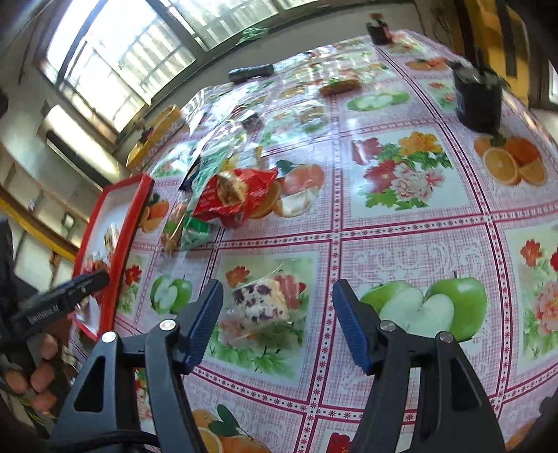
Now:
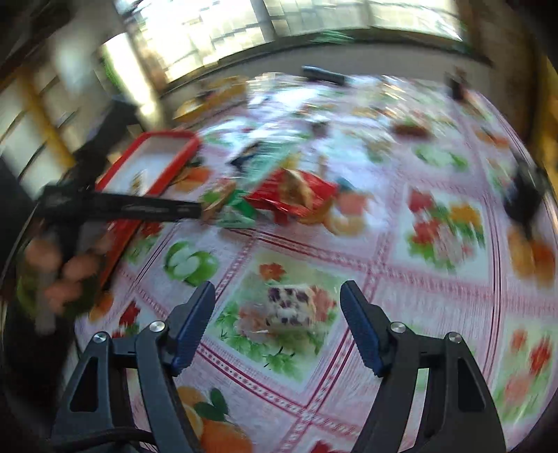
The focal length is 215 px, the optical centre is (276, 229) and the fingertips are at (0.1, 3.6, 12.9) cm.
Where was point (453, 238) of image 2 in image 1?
[414, 173]
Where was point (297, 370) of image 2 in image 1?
[287, 366]
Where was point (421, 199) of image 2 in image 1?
[367, 149]
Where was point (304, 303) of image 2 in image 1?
[267, 295]
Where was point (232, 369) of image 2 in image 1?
[228, 382]
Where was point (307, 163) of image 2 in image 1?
[245, 160]
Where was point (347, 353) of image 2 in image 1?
[332, 334]
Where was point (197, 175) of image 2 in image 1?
[157, 210]
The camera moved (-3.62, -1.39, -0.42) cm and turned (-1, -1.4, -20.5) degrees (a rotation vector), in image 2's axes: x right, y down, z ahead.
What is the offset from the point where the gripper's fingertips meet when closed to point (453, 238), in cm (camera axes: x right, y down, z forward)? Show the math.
Match in image 1: (414, 173)
Lens distortion: too large to triangulate
Depth ≈ 14.6 cm
Right of the camera ≈ 16.1 cm
Down from the camera ≈ 0.8 cm
From the fingertips = (right, down, depth) - fingertips = (16.1, 0.8, 14.6) - (0.1, 3.6, 12.9) = (16.0, -2.8, 1.7) cm
Between the fingers? no
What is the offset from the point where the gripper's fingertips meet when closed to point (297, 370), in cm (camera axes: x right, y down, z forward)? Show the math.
Match in image 1: (287, 366)
Lens distortion: too large to triangulate
Depth ≈ 12.6 cm
Right of the camera ≈ 1.4 cm
Down from the camera ≈ 9.9 cm
From the fingertips = (right, down, depth) - fingertips = (1.4, 9.9, 12.6) - (0.1, 3.6, 12.9) = (1.3, 6.3, -0.3) cm
Between the fingers? no
